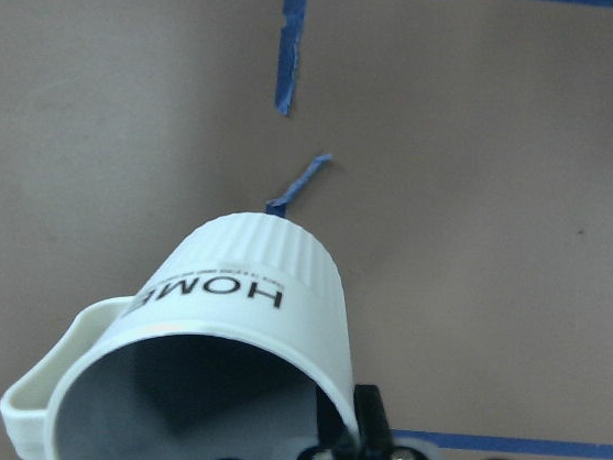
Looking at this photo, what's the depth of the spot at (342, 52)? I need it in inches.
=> 9.0 inches.
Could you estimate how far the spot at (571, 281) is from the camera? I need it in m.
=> 0.261 metres.
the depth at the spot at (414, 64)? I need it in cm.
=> 23.1 centimetres.
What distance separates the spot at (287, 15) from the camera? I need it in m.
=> 0.225 metres.
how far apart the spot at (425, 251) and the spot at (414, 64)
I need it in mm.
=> 90 millimetres.
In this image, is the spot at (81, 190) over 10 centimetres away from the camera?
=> Yes.
